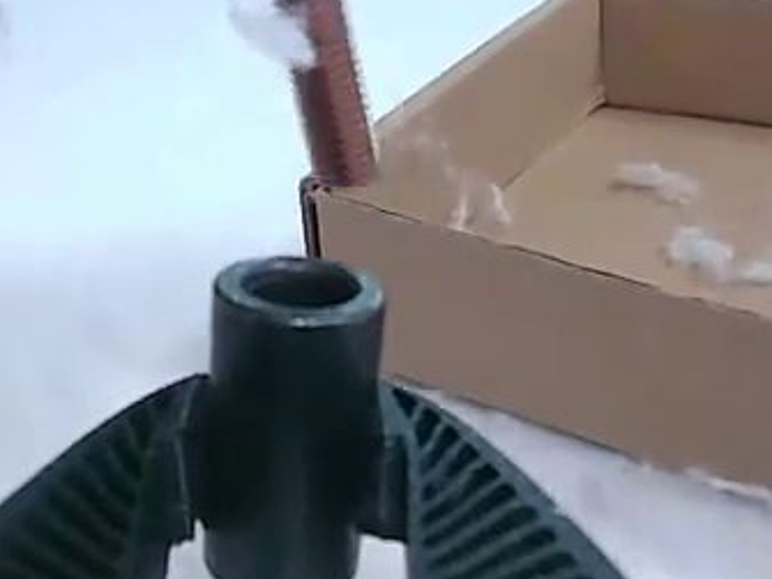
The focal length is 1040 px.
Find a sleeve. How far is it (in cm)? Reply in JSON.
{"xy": [293, 337], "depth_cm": 11.8}
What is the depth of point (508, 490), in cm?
10.9
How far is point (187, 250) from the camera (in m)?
0.303
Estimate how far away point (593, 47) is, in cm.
32.1
